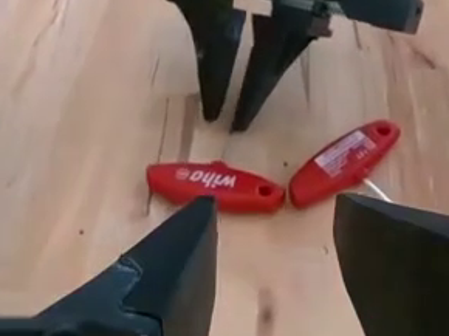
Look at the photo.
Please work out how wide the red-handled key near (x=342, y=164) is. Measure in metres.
Just about 0.025 metres.
